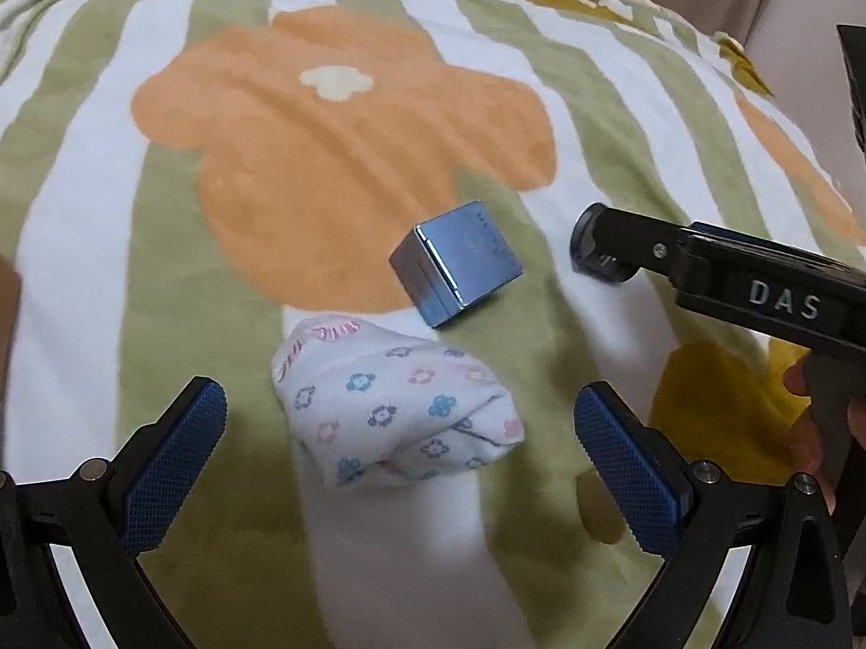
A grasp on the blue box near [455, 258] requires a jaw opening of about 4.7 centimetres.
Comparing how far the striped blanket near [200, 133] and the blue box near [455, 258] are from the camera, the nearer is the blue box.
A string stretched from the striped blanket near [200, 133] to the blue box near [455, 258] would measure 15.2 centimetres.
